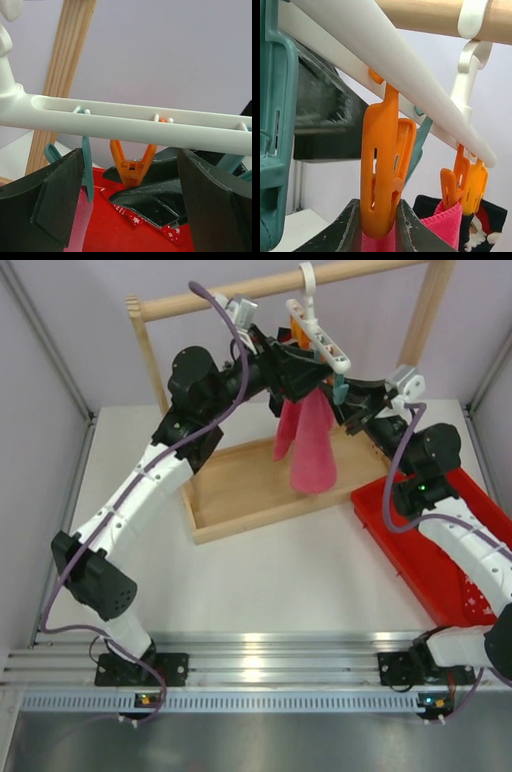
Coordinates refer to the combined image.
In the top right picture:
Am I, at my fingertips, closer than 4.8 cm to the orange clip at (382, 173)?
Yes

